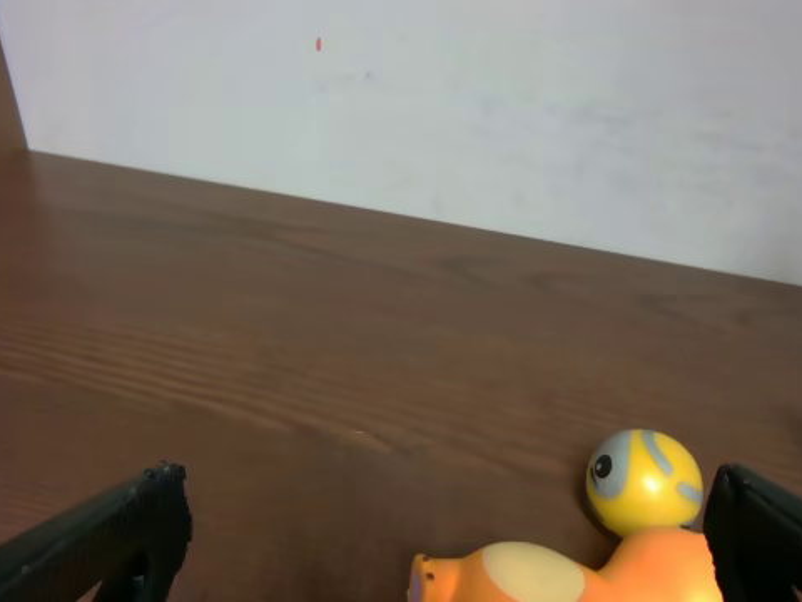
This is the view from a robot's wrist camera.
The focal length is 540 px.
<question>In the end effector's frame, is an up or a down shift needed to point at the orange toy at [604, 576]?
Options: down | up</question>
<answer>down</answer>
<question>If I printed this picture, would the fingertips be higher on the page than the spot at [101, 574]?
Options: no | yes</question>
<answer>yes</answer>
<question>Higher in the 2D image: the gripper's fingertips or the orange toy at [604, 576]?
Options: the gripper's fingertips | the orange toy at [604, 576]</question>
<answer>the gripper's fingertips</answer>
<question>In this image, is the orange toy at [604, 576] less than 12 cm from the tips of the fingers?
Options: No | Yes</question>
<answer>No</answer>
